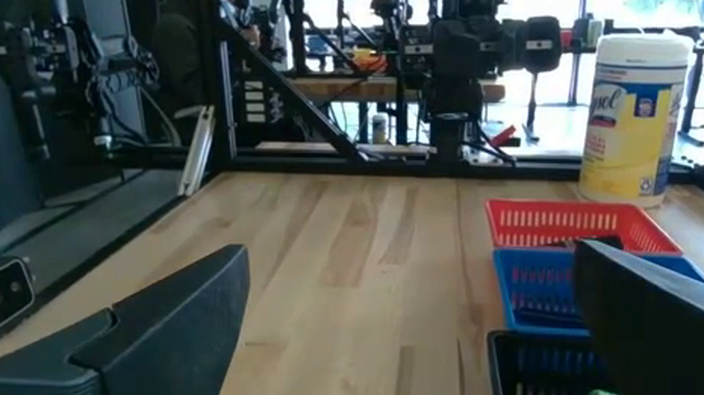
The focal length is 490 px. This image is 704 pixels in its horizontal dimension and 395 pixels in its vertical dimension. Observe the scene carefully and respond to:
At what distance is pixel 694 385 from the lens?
7.8 centimetres

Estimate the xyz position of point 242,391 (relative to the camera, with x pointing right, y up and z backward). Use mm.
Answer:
(-74, -133, -345)

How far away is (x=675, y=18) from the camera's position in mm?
3754

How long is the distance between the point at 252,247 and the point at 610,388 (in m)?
0.376

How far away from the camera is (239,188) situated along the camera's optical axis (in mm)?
731

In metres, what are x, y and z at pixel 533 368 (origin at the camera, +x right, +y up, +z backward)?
(0.114, -0.107, -0.305)

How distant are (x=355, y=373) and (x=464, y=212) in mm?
318

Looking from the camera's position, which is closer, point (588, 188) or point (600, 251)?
point (600, 251)

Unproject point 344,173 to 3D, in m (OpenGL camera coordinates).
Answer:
(-0.011, 0.039, -0.783)

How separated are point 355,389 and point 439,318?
108 mm

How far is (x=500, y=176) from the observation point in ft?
2.432

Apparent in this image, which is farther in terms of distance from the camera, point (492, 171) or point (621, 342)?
point (492, 171)

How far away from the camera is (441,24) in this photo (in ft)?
1.813

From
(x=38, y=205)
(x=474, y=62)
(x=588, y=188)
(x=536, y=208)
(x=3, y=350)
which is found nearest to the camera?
(x=3, y=350)

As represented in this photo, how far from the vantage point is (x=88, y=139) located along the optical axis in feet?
2.867

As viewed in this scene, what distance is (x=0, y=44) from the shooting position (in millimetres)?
674

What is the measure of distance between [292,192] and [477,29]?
12.94 inches

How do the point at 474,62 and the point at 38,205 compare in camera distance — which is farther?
the point at 38,205

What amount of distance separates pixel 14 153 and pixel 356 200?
2694mm

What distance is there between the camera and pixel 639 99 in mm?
573

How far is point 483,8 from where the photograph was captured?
56.4 cm

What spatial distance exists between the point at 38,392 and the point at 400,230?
21.18 inches

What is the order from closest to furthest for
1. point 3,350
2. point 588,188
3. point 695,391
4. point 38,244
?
point 695,391 < point 3,350 < point 588,188 < point 38,244
